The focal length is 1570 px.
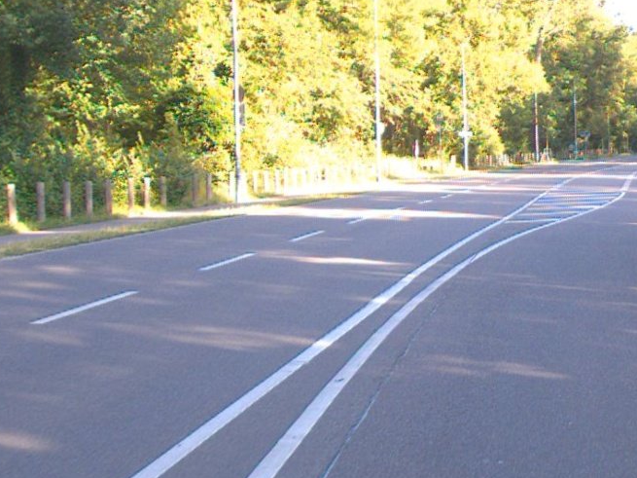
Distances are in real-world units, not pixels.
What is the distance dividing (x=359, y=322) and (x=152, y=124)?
43.5 meters

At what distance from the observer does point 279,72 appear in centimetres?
6096

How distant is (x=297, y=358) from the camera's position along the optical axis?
1208cm

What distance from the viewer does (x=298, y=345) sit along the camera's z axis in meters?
12.9

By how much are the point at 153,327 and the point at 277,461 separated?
20.7ft

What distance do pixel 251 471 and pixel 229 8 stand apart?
55.2 metres

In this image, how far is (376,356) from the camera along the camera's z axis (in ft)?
39.7

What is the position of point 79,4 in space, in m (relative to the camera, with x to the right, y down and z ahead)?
(-5.86, -5.53, 39.91)

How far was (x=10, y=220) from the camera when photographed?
35.5 meters

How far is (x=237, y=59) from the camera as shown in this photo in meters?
52.3

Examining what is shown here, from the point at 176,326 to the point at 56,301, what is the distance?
9.31ft

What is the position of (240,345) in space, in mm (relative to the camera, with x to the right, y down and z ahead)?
(-608, 806, 12870)

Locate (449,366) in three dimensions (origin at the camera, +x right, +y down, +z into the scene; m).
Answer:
(0.95, 0.88, 11.43)

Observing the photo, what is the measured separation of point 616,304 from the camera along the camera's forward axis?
52.2 ft

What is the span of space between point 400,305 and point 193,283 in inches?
134

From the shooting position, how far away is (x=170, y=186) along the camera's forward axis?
4640 centimetres

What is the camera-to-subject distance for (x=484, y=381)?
422 inches
